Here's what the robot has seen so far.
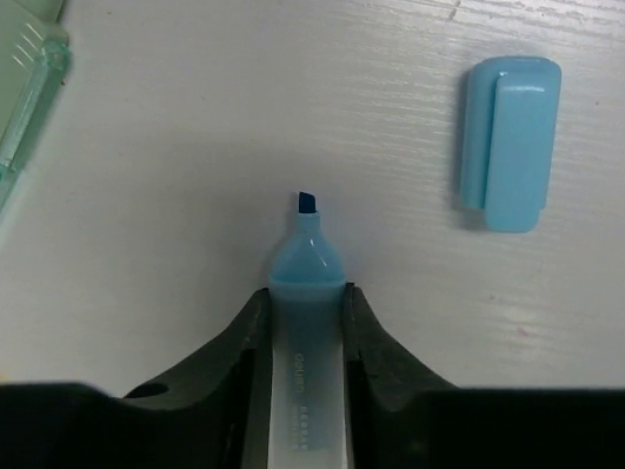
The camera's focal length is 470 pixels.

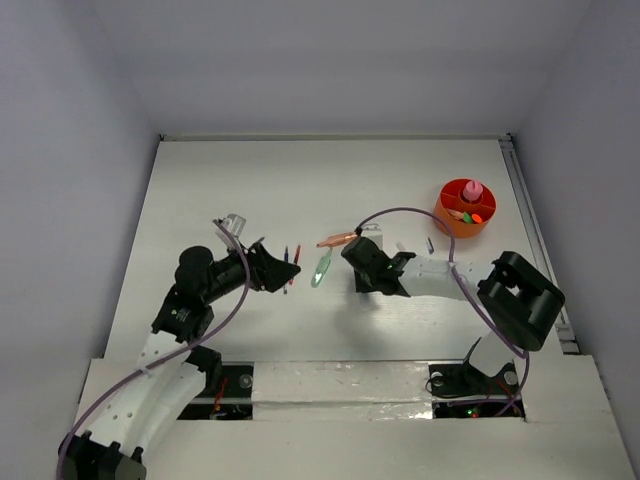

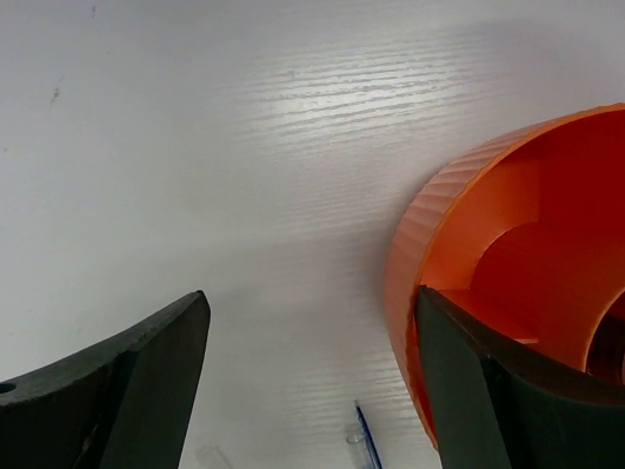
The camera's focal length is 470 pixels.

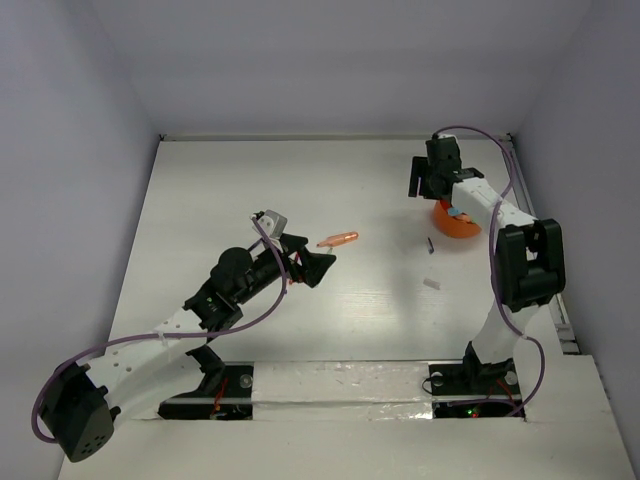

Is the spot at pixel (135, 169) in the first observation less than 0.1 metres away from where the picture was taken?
No

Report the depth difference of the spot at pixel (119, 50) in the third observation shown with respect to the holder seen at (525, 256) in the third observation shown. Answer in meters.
The gap is 0.05 metres.

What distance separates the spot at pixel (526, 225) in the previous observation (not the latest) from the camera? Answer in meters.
The depth is 0.20 metres.

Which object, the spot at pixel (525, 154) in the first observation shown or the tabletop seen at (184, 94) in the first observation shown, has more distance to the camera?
The tabletop seen at (184, 94) in the first observation shown, by depth.

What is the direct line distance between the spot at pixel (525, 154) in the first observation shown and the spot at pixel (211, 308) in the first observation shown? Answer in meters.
roughly 0.11 metres

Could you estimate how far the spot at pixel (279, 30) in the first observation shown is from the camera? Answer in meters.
It's 0.13 metres away.

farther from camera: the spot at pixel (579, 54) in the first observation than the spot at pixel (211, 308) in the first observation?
No

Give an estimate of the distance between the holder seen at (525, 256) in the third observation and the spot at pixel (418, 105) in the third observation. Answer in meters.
Straight line: 0.09 metres.

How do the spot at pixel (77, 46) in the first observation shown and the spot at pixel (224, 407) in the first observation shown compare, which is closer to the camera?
Should be the spot at pixel (224, 407) in the first observation shown.

